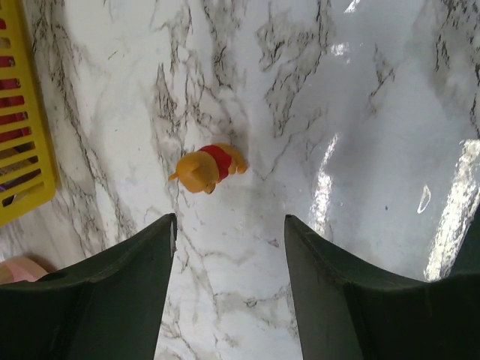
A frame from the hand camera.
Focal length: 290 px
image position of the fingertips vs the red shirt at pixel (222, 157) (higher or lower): lower
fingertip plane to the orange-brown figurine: 4 centimetres
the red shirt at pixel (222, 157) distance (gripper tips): 5 centimetres
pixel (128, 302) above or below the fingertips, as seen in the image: below
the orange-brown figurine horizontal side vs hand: left
